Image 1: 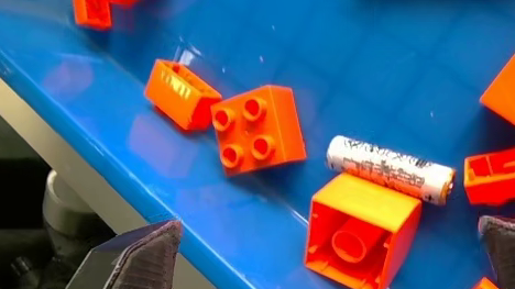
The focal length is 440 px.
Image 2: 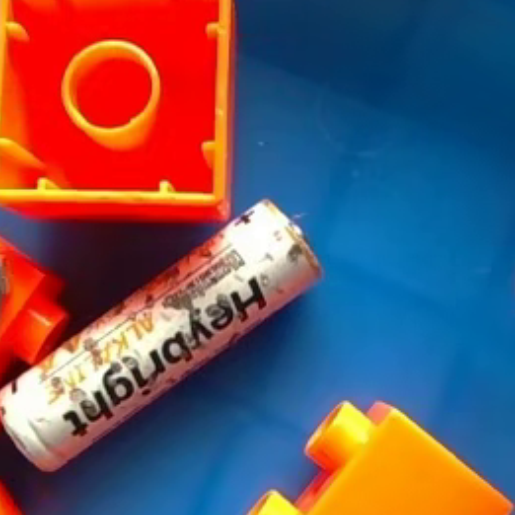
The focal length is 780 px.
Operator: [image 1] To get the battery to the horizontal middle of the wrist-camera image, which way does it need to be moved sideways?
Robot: left
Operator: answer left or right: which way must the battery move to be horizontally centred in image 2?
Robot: right
